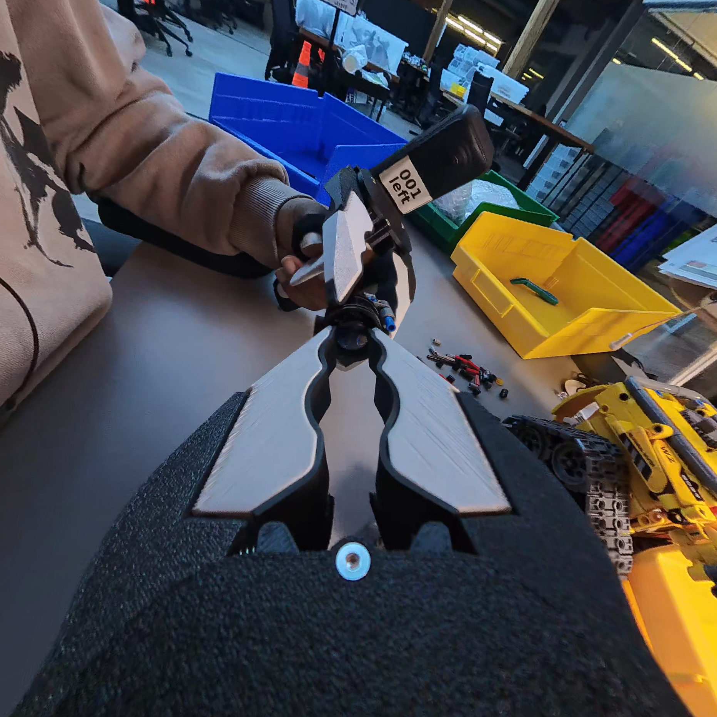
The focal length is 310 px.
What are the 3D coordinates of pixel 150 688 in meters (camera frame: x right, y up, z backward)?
(-0.026, -0.042, -0.039)

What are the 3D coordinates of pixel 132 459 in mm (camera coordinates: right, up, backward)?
(-133, -60, -181)

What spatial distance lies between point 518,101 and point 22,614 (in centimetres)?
475.0

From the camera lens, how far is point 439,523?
6.0 centimetres

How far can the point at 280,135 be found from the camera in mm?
579

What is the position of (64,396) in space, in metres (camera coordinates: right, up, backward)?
(-0.182, -0.024, -0.190)

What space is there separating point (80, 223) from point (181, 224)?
0.086m

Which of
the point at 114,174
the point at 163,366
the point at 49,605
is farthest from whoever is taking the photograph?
the point at 114,174

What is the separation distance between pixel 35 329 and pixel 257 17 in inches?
287.44

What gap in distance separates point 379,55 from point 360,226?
2.922 m

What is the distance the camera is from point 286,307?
303 millimetres

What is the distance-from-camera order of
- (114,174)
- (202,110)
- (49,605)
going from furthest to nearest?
1. (202,110)
2. (114,174)
3. (49,605)

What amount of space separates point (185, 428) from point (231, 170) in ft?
0.729

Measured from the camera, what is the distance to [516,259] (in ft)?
1.820

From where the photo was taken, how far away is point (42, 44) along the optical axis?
20.2 cm

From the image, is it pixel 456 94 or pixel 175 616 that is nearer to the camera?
pixel 175 616

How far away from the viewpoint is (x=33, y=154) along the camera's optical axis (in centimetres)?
17.9

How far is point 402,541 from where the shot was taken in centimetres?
19.1

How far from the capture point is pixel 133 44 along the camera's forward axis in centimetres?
25.3

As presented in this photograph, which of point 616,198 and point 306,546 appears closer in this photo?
point 306,546

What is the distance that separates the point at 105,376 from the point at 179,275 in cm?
12.5

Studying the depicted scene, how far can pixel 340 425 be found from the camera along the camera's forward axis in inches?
9.81
